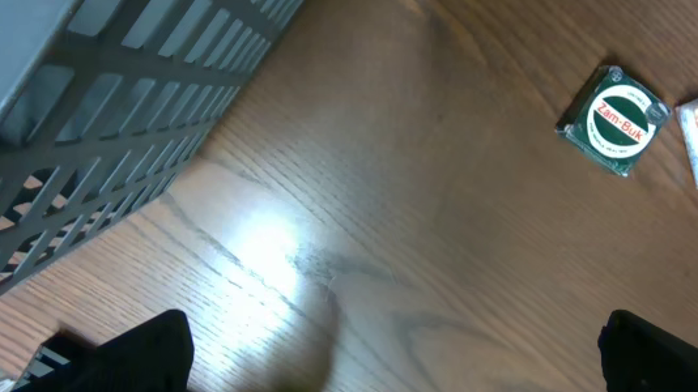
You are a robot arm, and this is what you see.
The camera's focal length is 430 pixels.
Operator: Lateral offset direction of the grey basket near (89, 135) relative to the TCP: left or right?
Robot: left
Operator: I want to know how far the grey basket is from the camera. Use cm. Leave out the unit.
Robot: 15.0
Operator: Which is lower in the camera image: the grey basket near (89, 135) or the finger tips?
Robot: the finger tips
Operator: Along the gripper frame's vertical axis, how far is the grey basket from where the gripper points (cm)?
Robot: 2.3 up
